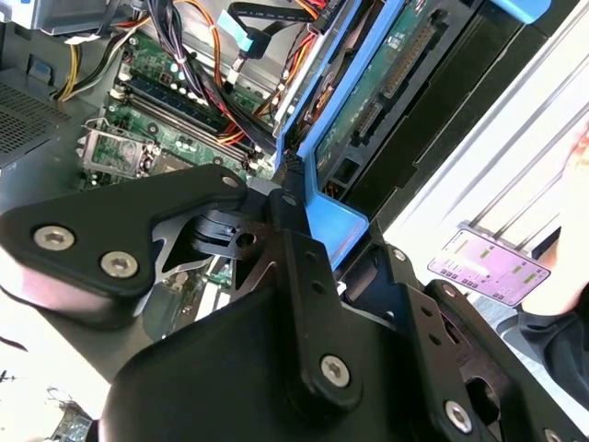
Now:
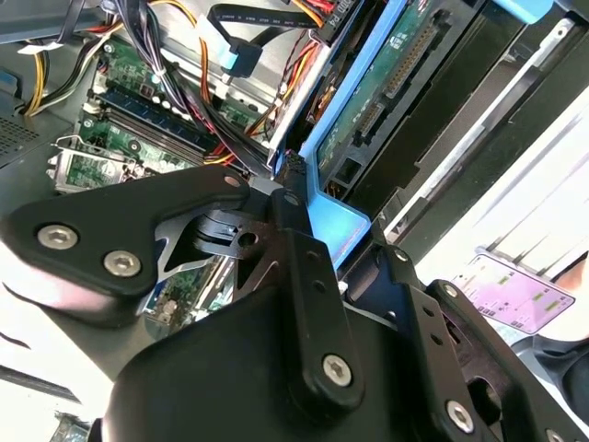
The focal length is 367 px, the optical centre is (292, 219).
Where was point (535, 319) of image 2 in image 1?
[514, 291]
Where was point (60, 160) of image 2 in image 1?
[88, 140]
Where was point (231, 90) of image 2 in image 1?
[239, 79]
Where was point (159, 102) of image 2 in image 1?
[176, 89]
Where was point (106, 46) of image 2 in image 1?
[131, 39]
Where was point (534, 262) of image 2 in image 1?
[512, 237]
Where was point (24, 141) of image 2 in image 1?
[58, 122]
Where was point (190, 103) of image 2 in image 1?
[205, 88]
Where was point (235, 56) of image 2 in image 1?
[251, 41]
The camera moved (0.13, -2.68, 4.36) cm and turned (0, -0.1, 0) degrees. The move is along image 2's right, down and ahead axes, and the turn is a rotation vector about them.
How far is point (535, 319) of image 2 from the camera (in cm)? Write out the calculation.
In image 1: (514, 291)
Lens distortion: small
With the camera's turn undone = (514, 291) rotated by (0, 0.1, 0) degrees = (515, 291)
Disparity in y = 291 - 319 = -28 px
Pixels from centre = 291 - 219 = 72 px
Depth = (focal length × move down - pixels from centre × move ahead) / disparity = (367 × (-2.68) - 72 × 4.36) / (-28) = (-983.56 - 313.92) / (-28) = -1297.48 / (-28) = 46.3 cm
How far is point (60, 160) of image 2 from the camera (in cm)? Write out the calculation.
In image 1: (88, 140)
Lens distortion: small
With the camera's turn undone = (88, 140) rotated by (0, 0.1, 0) degrees = (89, 140)
Disparity in x = 89 - 60 = 29 px
Pixels from centre = 89 - 292 = -203 px
Depth = (focal length × move right - pixels from centre × move ahead) / disparity = (367 × 0.13 - (-203) × 4.36) / 29 = (47.71 - (-885.08)) / 29 = 932.79 / 29 = 32.2 cm
